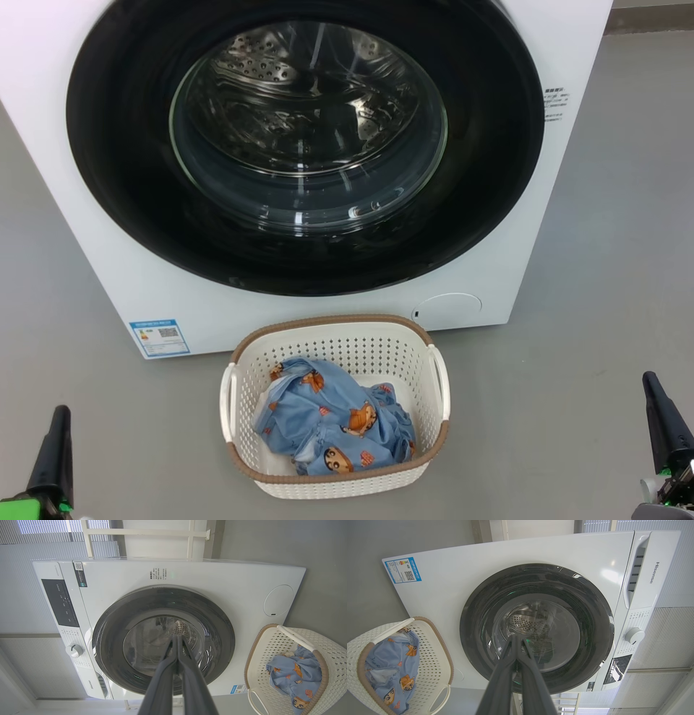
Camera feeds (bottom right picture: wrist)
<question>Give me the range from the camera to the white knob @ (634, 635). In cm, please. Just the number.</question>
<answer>38.9</answer>
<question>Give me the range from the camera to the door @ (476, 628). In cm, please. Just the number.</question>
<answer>39.6</answer>
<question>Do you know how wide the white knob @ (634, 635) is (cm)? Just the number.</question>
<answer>4.8</answer>
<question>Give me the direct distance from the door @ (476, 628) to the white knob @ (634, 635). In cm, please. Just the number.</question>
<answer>46.5</answer>
